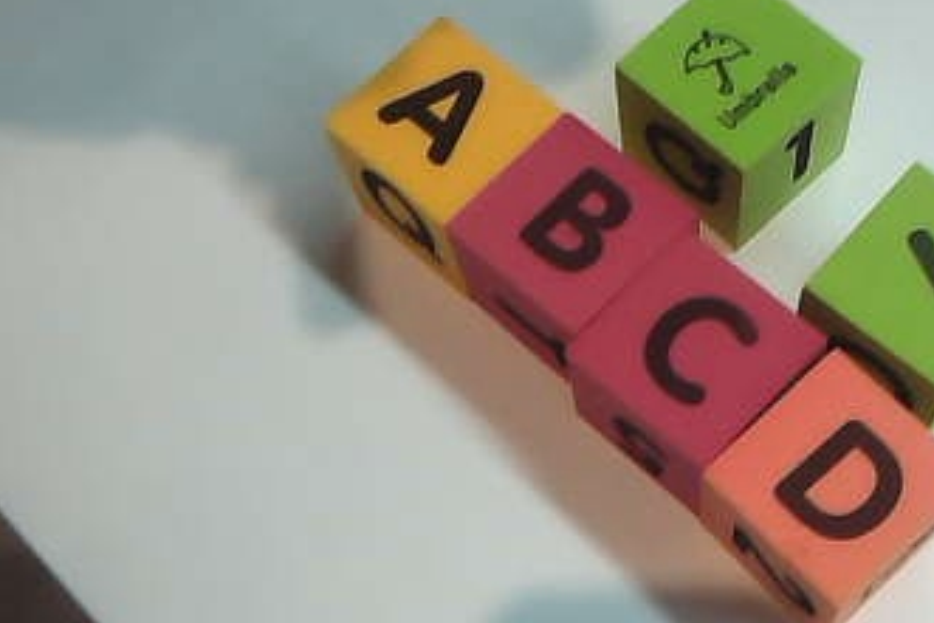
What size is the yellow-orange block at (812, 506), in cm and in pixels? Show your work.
Physical size ≈ 6.0 cm
Edge pixels: (751, 568), (906, 413)
Size in the image = √((906 - 751)² + (568 - 413)²) = 219 px
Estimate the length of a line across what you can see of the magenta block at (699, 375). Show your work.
Physical size ≈ 5.0 cm
Edge pixels: (611, 303), (753, 419)
Size in the image = √((753 - 611)² + (419 - 303)²) = 183 px
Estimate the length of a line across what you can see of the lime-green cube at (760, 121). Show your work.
Physical size ≈ 6.6 cm
Edge pixels: (659, 28), (817, 173)
Size in the image = √((817 - 659)² + (173 - 28)²) = 214 px
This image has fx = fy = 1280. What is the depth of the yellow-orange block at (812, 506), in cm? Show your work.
Depth = focal length · physical size / size in the image = 1280 · 6.0 / 219 = 35.1 cm
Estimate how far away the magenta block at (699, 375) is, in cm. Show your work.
Depth = focal length · physical size / size in the image = 1280 · 5.0 / 183 = 35.0 cm
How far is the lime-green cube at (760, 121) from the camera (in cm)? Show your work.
Depth = focal length · physical size / size in the image = 1280 · 6.6 / 214 = 39.5 cm
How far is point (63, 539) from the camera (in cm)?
38.3
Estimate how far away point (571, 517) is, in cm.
38.0
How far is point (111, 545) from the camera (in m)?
0.38
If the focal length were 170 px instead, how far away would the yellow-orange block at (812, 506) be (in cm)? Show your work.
Depth = focal length · physical size / size in the image = 170 · 6.0 / 219 = 4.7 cm
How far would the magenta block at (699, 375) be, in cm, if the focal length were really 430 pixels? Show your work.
Depth = focal length · physical size / size in the image = 430 · 5.0 / 183 = 11.7 cm
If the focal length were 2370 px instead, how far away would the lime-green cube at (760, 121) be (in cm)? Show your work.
Depth = focal length · physical size / size in the image = 2370 · 6.6 / 214 = 73.1 cm
